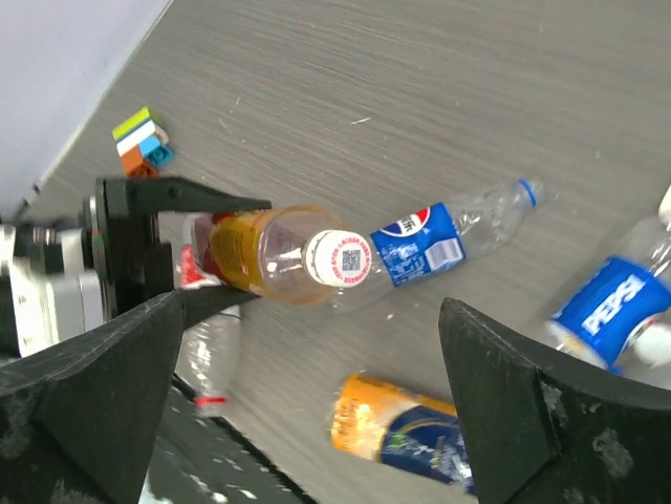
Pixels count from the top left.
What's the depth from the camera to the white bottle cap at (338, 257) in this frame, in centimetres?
About 23.1 centimetres.
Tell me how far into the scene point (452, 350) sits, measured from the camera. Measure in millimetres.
About 133 millimetres.
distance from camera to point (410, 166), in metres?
About 0.513 metres.
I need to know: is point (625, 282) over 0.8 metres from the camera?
No.
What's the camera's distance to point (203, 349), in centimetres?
About 47.0 centimetres.
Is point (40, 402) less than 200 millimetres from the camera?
Yes.
